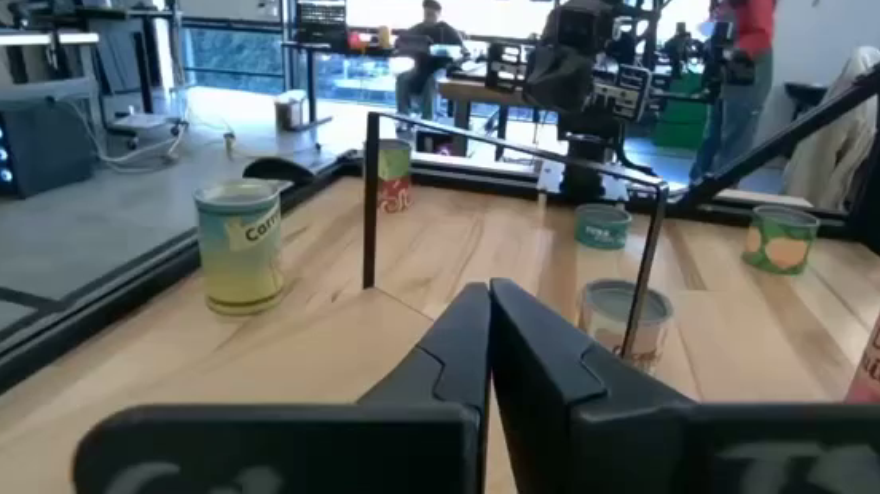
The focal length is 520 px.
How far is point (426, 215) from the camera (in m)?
0.675
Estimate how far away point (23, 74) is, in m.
3.512
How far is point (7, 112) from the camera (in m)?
2.776
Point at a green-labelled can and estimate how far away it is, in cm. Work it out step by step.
Location: (781, 230)
Opposite edges: (772, 270), (788, 207)
Span in pixels = √((788 - 772)² + (270 - 207)²) = 65 px
Physical span ≈ 7.5 cm
Depth = focal length × physical span / span in pixels = 520 × 7.5 / 65 = 60.0 cm
